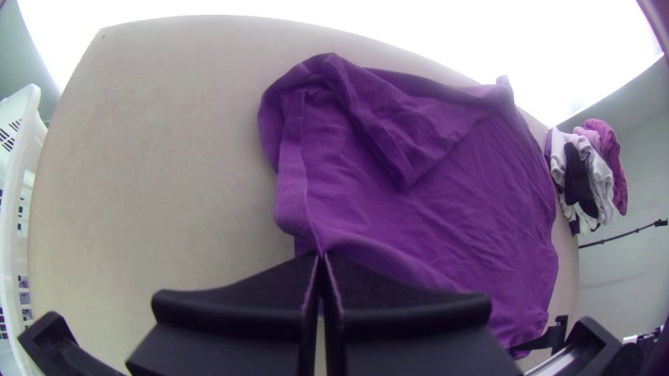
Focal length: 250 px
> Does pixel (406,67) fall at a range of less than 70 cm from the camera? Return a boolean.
true
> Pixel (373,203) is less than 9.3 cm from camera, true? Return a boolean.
false
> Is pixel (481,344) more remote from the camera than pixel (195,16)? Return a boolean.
false
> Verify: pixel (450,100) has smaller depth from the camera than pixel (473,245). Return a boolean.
false
